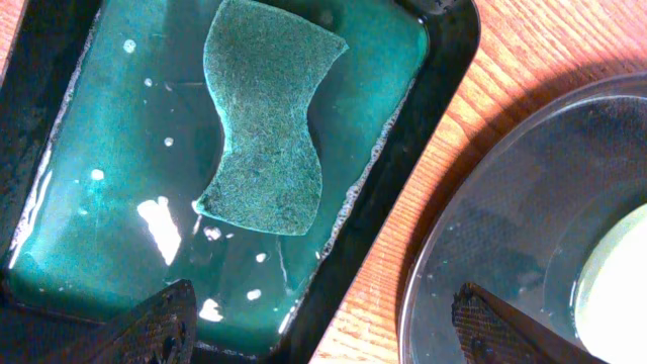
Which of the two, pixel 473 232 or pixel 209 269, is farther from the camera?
pixel 473 232

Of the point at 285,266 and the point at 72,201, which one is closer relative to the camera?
the point at 72,201

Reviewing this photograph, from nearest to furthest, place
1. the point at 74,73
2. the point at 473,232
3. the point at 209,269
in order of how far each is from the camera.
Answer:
the point at 74,73
the point at 209,269
the point at 473,232

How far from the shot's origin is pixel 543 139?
0.798ft

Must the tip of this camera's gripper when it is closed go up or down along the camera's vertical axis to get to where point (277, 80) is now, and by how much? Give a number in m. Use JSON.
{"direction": "up", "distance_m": 0.088}

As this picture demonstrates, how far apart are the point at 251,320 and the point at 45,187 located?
0.483 ft

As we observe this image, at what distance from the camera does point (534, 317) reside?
0.947 ft

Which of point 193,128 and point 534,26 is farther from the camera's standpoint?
point 534,26

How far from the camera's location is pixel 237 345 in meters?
0.232

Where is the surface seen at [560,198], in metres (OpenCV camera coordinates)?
(0.191, 0.013, 0.265)

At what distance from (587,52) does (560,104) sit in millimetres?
48

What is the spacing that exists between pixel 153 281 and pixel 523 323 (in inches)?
8.14

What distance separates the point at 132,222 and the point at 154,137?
0.054 metres

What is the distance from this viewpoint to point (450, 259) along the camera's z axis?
255mm

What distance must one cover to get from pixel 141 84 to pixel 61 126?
0.047 m

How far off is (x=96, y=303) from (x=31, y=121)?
0.114 meters

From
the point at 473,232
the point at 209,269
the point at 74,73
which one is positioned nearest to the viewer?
the point at 74,73

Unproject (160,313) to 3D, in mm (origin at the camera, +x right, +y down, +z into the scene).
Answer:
(-39, 31, 77)

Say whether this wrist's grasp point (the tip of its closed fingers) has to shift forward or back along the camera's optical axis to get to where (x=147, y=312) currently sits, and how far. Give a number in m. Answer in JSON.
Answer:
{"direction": "back", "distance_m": 0.023}

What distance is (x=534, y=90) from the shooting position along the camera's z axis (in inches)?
9.36

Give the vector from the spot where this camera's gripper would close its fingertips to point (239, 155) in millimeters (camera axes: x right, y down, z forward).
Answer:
(-46, -49, 84)

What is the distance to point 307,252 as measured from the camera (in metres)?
0.226

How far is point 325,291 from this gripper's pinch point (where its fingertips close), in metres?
0.133

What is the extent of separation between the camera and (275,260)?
22.2 centimetres

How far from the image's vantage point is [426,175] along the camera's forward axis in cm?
23.5

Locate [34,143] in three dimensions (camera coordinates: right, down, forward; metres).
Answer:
(-0.146, -0.020, 0.163)

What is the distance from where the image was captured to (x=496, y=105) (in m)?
0.234
